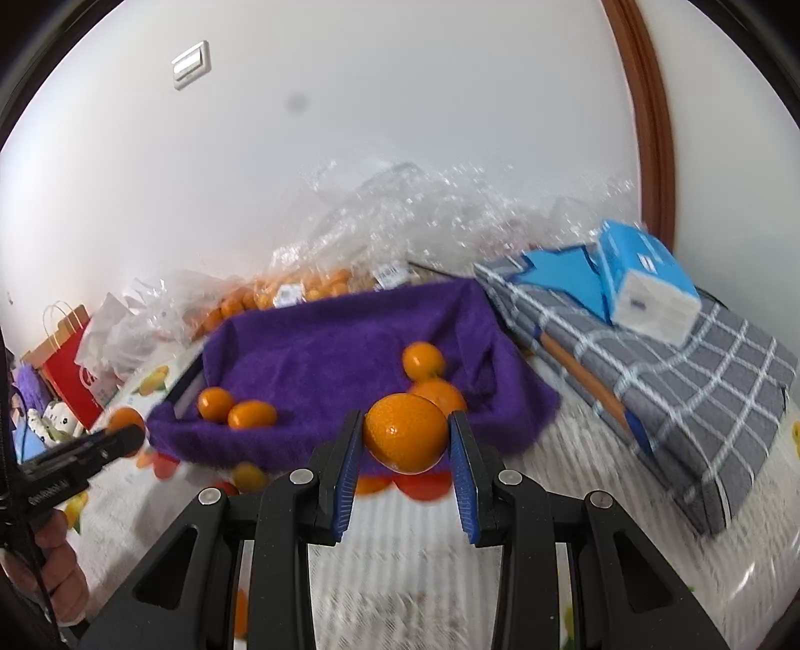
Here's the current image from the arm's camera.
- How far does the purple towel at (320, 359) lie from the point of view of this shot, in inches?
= 12.3
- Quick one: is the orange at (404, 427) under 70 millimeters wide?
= Yes
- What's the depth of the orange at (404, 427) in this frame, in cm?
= 10.4
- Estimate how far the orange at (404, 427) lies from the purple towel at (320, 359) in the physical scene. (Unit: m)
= 0.226
